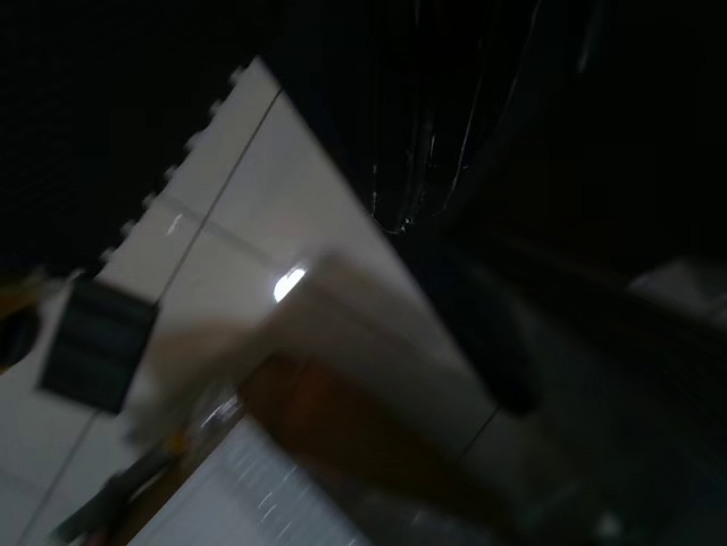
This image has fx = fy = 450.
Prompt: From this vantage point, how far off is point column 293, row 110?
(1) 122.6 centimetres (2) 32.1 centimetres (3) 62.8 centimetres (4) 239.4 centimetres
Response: (3)

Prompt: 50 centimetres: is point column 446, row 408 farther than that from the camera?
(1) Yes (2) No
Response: (1)

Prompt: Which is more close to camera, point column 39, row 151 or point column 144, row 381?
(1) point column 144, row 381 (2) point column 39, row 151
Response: (2)

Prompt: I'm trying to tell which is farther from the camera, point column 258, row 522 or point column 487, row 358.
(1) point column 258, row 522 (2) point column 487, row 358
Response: (2)

